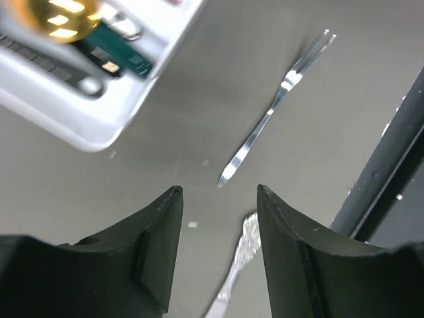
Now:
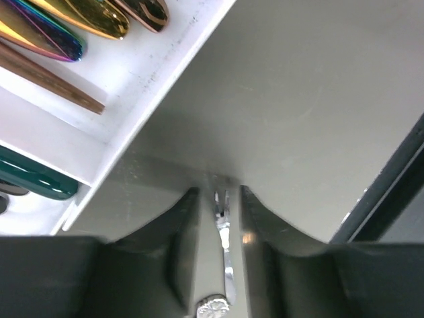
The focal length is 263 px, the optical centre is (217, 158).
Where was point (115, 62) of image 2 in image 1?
out of view
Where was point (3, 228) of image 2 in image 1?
[99, 112]
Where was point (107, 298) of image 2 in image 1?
on the gripper
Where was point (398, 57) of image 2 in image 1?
out of view
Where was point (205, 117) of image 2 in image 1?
[255, 15]
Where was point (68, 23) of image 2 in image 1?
out of view
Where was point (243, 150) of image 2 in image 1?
[285, 48]
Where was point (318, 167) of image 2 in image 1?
[354, 68]
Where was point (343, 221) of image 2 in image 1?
[383, 134]
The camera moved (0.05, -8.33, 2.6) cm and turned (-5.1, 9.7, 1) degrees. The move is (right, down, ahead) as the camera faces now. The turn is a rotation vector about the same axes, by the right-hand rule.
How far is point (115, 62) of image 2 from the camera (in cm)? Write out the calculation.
Same point in image 1: out of view, so can't triangulate
Depth ≈ 10.6 cm
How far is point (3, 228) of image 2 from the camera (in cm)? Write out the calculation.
Same point in image 1: (99, 112)
Lens distortion: small
With the camera's turn undone = (99, 112) rotated by (5.1, -9.7, -1) degrees = (36, 84)
Disparity in y = 84 - 228 = -144 px
Pixels from centre = 84 - 158 = -74 px
Depth = (focal length × move down - pixels from centre × move ahead) / disparity = (263 × (-8.33) - (-74) × 2.6) / (-144) = (-2190.79 - (-192.4)) / (-144) = -1998.39 / (-144) = 13.9 cm
